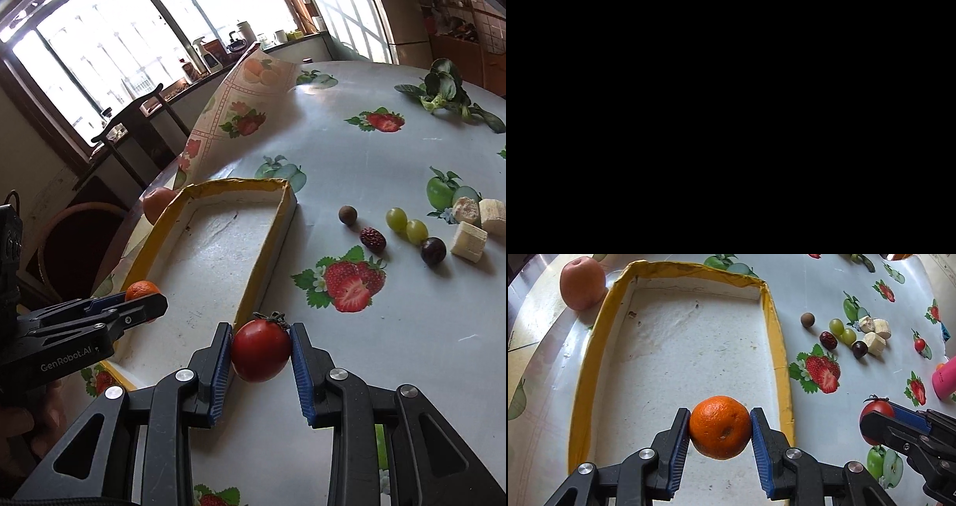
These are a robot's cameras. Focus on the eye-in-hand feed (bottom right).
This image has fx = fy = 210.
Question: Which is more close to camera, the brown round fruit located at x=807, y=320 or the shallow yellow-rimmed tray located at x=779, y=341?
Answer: the shallow yellow-rimmed tray

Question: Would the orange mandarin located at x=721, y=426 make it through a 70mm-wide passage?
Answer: yes

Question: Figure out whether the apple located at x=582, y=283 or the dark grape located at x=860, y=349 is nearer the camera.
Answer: the apple

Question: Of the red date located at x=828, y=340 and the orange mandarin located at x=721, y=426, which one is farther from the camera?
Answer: the red date

